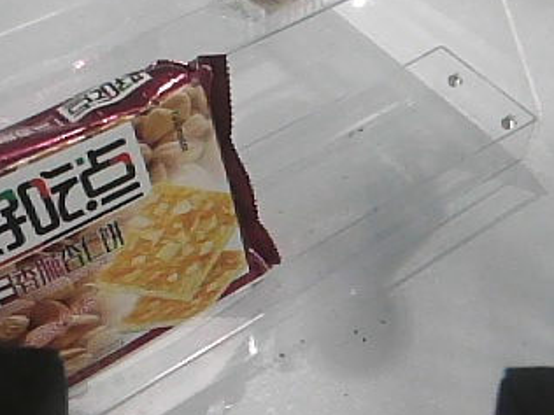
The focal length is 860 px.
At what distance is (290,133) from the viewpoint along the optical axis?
0.51m

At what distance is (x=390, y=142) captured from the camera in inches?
19.95

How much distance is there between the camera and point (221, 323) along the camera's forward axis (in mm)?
426

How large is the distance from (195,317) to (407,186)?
0.14 m

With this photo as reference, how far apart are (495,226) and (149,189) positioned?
0.665ft

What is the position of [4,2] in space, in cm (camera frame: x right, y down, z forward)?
(-18.5, -13.9, 59.3)

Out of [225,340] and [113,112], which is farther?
[225,340]

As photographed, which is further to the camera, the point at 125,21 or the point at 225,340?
the point at 125,21

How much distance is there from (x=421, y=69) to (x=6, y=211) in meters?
0.31

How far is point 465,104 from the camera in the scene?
0.53 m

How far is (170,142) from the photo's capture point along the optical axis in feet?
1.16

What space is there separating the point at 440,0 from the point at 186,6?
6.88 inches

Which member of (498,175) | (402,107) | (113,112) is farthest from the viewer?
(402,107)

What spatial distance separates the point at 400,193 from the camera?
0.48m

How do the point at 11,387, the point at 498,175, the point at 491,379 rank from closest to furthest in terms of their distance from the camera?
the point at 11,387 < the point at 491,379 < the point at 498,175

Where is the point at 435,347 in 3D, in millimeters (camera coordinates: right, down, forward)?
(77, 68, 416)

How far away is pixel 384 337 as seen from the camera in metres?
0.42

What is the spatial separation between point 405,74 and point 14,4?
0.884ft

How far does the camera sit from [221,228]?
0.39 metres

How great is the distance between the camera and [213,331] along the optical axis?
0.42 m

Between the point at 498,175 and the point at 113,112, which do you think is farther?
the point at 498,175

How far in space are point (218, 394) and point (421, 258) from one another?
5.13 inches

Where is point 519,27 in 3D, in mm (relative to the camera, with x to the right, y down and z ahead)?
(162, -121, 575)
